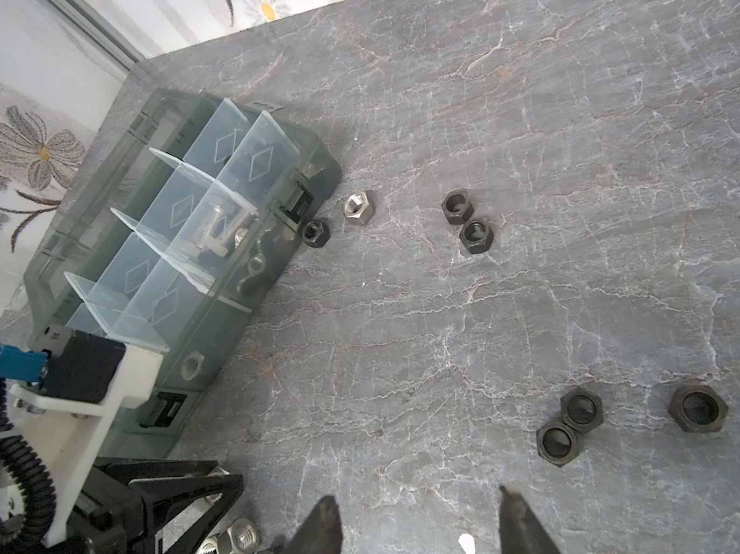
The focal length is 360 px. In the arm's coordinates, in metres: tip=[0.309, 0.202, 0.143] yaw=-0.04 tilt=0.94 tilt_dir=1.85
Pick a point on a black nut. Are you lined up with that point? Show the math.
Black nut: at (699, 410)
Going straight down, the gripper lands at: (505, 493)
Error right in the picture ~ 0.102 m
Error up in the picture ~ 0.037 m
Picture right, in the arm's axes = (cos(yaw), sin(yaw)) = (cos(-0.04), sin(-0.04)) = (0.999, -0.040)
Picture up, in the arm's axes = (-sin(yaw), cos(yaw)) = (0.040, 0.999)
Move = error right * picture right + error up * picture up = 0.102 * (0.999, -0.040) + 0.037 * (0.040, 0.999) = (0.103, 0.033) m
Target = tip + move = (0.309, 0.202) + (0.103, 0.033) = (0.412, 0.235) m
Length of the move = sqrt(0.103**2 + 0.033**2) = 0.108 m
Lined up (within 0.02 m)? 0.108 >= 0.02, so no
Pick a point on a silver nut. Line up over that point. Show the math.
Silver nut: at (359, 208)
Going straight down, the gripper lands at: (505, 493)
Error right in the picture ~ -0.102 m
Error up in the picture ~ 0.208 m
Picture right, in the arm's axes = (cos(yaw), sin(yaw)) = (cos(-0.04), sin(-0.04)) = (0.999, -0.040)
Picture up, in the arm's axes = (-sin(yaw), cos(yaw)) = (0.040, 0.999)
Move = error right * picture right + error up * picture up = -0.102 * (0.999, -0.040) + 0.208 * (0.040, 0.999) = (-0.094, 0.212) m
Target = tip + move = (0.309, 0.202) + (-0.094, 0.212) = (0.215, 0.414) m
Length of the move = sqrt((-0.094)**2 + 0.212**2) = 0.232 m
Lined up before the move (within 0.02 m)? 0.232 >= 0.02, so no
